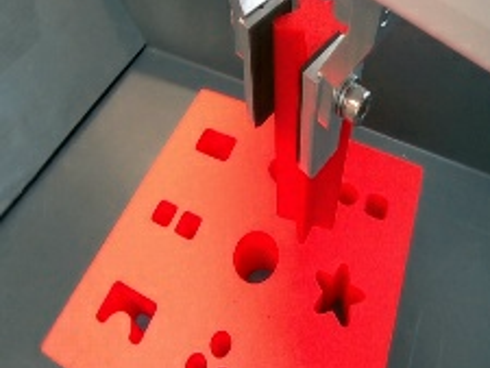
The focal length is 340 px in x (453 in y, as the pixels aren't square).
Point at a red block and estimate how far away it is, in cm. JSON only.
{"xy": [207, 327], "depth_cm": 24.5}
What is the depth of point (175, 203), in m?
0.296
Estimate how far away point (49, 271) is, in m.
0.330
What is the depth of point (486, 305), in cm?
29.1
